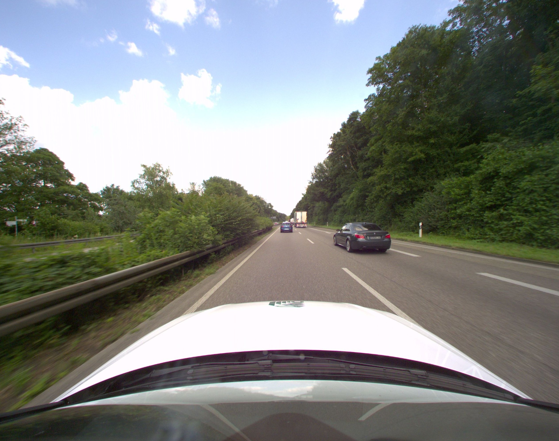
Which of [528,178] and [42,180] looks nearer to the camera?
[528,178]

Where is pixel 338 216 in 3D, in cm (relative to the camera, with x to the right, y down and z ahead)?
(1299, -75, 4643)

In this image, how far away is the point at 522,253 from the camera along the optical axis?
775 cm

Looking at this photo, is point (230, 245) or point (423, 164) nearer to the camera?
point (230, 245)

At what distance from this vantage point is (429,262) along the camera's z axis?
741cm

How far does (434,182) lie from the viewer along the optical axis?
19.0 meters

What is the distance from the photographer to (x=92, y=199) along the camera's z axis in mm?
35318

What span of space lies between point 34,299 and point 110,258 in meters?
1.21

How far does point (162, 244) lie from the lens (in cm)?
695

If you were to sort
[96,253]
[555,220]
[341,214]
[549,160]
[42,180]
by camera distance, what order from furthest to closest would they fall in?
[341,214]
[42,180]
[549,160]
[555,220]
[96,253]

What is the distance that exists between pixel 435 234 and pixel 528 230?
22.0 feet

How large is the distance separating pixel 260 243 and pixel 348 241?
6.69m

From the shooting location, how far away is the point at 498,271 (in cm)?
597

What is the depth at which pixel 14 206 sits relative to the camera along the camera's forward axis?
27.5 metres

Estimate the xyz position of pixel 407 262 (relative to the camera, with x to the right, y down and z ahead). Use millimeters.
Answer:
(4559, 1483, 7513)

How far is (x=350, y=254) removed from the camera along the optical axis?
31.4 ft

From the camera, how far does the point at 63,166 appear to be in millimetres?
32633

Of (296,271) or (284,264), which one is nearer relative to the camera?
(296,271)

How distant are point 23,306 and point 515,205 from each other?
16.1 m

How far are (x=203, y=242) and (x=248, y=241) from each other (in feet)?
33.3

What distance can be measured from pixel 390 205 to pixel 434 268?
18706mm

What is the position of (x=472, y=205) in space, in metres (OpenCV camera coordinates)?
(11.49, -0.90, 12.49)

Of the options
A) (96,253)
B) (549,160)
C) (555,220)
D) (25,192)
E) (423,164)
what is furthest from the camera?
(25,192)
